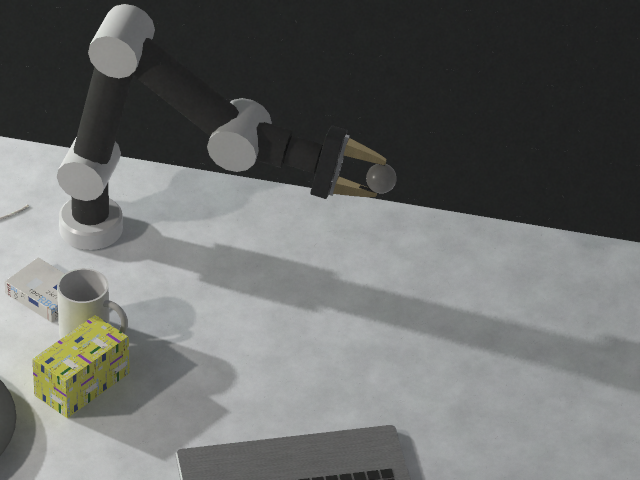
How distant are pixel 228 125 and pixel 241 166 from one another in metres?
0.064

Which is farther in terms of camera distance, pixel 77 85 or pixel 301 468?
pixel 77 85

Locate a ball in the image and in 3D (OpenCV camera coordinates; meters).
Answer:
[381, 178], at (0.086, -0.086, 3.777)

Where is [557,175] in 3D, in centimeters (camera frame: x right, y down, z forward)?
(47.4, -12.9, 535.8)

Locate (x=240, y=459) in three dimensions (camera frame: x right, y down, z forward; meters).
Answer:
(-0.108, 0.300, 3.664)

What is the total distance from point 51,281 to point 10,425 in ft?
0.959

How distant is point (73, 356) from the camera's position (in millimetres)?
3717

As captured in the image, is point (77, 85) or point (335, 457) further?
point (77, 85)

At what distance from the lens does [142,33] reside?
3750 millimetres

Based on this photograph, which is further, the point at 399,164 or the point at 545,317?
the point at 399,164

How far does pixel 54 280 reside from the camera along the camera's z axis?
12.799 ft

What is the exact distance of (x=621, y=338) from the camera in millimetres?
3884

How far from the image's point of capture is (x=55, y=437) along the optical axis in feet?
12.142

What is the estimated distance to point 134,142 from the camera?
539.3cm

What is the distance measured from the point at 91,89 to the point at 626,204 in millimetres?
1754

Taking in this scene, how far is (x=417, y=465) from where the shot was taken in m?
3.683

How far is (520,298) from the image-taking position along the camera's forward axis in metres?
3.941

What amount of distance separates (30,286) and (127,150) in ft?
4.935
